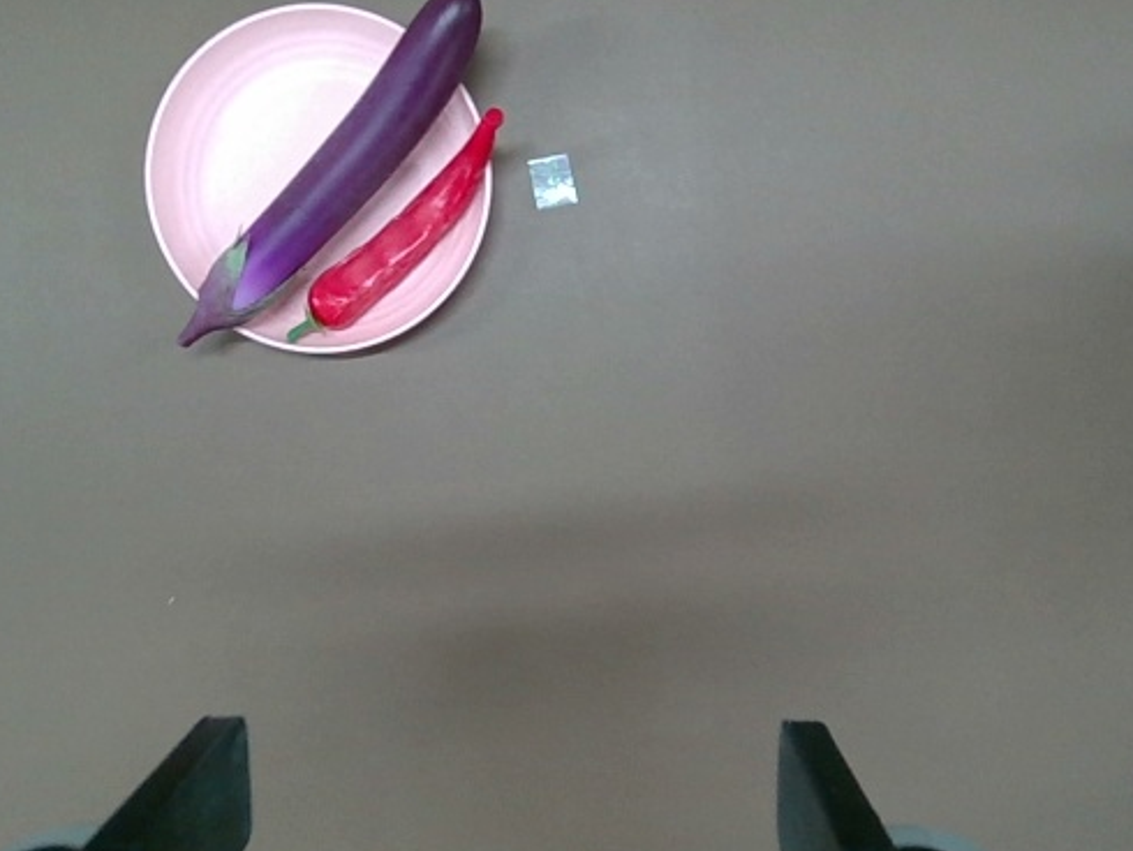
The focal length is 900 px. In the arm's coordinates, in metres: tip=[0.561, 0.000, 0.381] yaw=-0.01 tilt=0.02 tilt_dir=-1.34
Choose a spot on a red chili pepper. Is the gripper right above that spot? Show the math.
Red chili pepper: at (347, 287)
Where the gripper would land: (555, 437)
Gap right in the image ~ -0.117 m
Gap up in the image ~ 0.092 m
Image right, in the arm's axes = (cos(yaw), sin(yaw)) = (cos(-0.01), sin(-0.01)) = (1.000, -0.010)
Image up, in the arm's axes = (-sin(yaw), cos(yaw)) = (0.010, 1.000)
Move = gap right * image right + gap up * image up = -0.117 * (1.000, -0.010) + 0.092 * (0.010, 1.000) = (-0.116, 0.093) m
Target = tip + move = (0.561, 0.000) + (-0.116, 0.093) = (0.445, 0.093) m
Distance to move = sqrt((-0.116)**2 + 0.093**2) = 0.149 m
Lined up (within 0.02 m)? 0.149 >= 0.02, so no
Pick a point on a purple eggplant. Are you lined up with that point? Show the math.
Purple eggplant: at (419, 77)
Where the gripper would land: (555, 437)
Gap right in the image ~ -0.068 m
Gap up in the image ~ 0.201 m
Image right, in the arm's axes = (cos(yaw), sin(yaw)) = (cos(-0.01), sin(-0.01)) = (1.000, -0.010)
Image up, in the arm's axes = (-sin(yaw), cos(yaw)) = (0.010, 1.000)
Move = gap right * image right + gap up * image up = -0.068 * (1.000, -0.010) + 0.201 * (0.010, 1.000) = (-0.066, 0.202) m
Target = tip + move = (0.561, 0.000) + (-0.066, 0.202) = (0.495, 0.202) m
Distance to move = sqrt((-0.066)**2 + 0.202**2) = 0.213 m
Lined up (within 0.02 m)? 0.213 >= 0.02, so no
